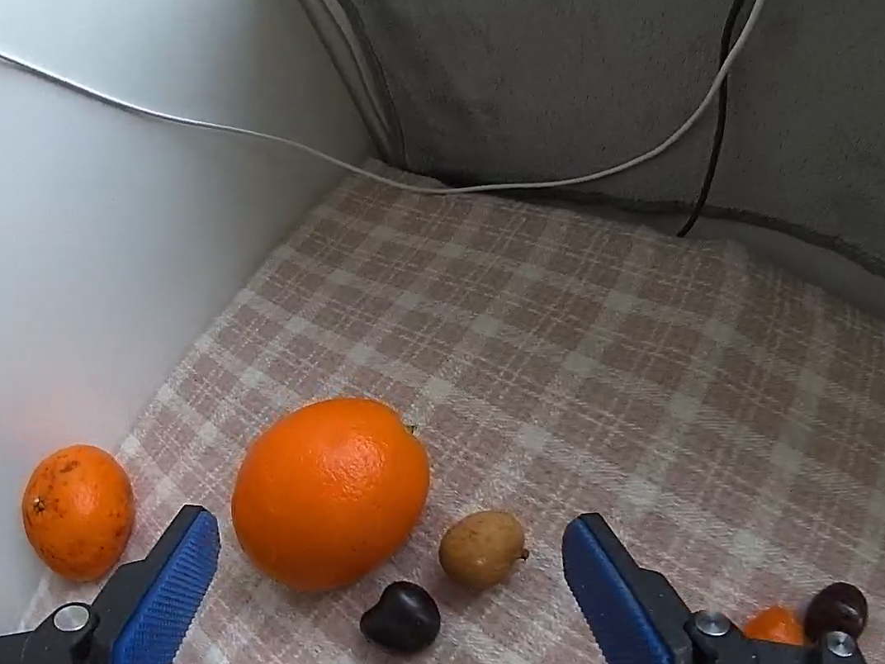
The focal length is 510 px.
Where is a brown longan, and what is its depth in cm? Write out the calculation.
Location: (483, 549)
Opposite edges: (442, 570), (524, 529)
Span in pixels = sqrt((524 - 442)^2 + (570 - 529)^2) = 92 px
Physical span: about 3.1 cm
Depth = focal length * physical span / span in pixels = 510 * 3.1 / 92 = 17.2 cm
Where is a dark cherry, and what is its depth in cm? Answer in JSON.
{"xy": [399, 619], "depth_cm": 15.8}
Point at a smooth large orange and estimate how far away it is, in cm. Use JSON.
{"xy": [332, 495], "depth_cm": 15.6}
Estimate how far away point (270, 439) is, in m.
0.17
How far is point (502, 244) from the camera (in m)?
0.26
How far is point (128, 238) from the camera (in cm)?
25.4
